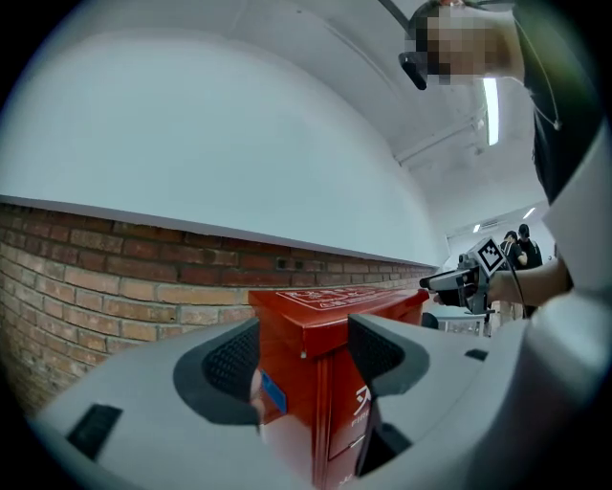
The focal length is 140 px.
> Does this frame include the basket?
No.
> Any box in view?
Yes.
